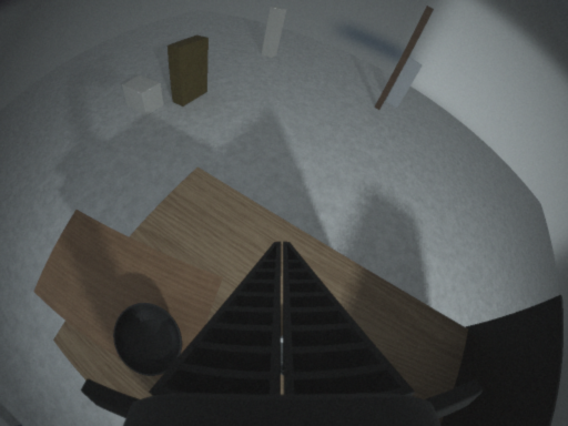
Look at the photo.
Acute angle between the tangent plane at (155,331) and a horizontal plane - 0°
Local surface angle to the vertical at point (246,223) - 90°
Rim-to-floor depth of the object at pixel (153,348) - 4.2 centimetres
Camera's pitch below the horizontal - 57°
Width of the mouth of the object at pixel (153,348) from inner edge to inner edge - 13.6 centimetres
